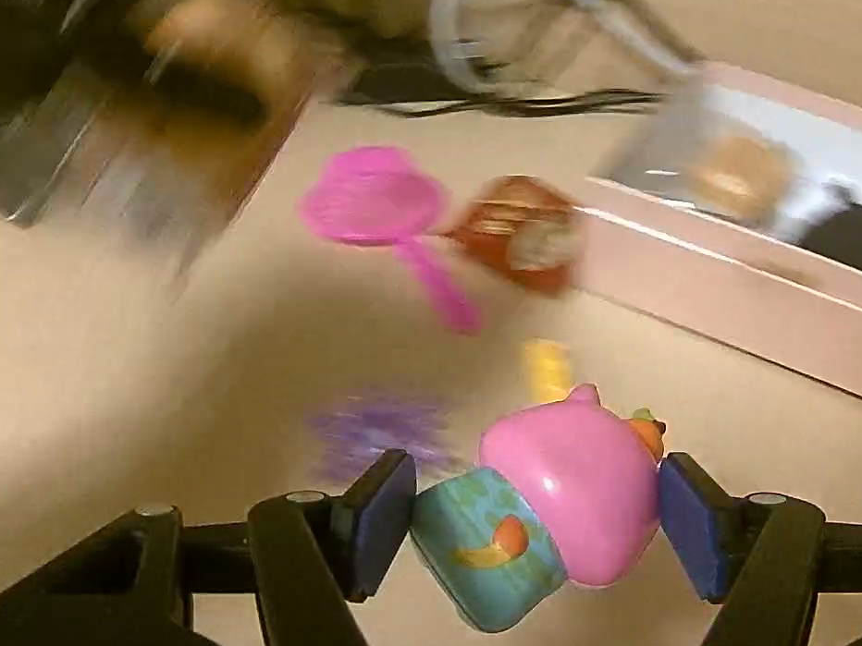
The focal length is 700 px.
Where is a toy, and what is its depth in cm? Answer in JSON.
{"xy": [559, 502], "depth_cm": 12.7}
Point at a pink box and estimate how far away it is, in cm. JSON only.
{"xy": [780, 301], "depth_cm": 31.5}
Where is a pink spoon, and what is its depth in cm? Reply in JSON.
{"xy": [368, 197], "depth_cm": 38.8}
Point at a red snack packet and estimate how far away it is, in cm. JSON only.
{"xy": [517, 226], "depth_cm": 38.1}
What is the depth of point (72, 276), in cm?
35.3
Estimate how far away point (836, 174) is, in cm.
42.7
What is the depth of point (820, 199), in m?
0.425
